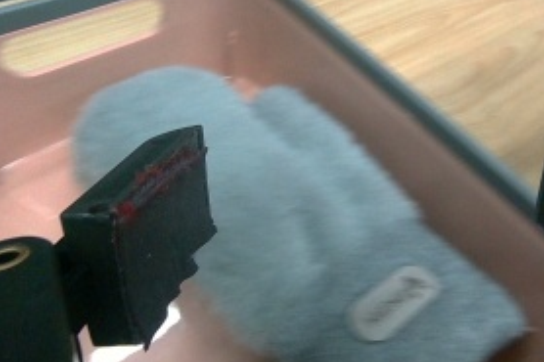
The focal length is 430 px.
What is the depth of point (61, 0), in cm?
21.1
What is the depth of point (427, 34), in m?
0.369
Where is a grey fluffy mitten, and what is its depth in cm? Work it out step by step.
Position in the image: (312, 206)
Opposite edges: (213, 309), (368, 154)
Apparent span = sqrt((368 - 213)**2 + (309 - 154)**2) = 219 px
Physical span ~ 9.6 cm
Depth = focal length * physical span / apparent span = 430 * 9.6 / 219 = 18.8 cm
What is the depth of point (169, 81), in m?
0.216
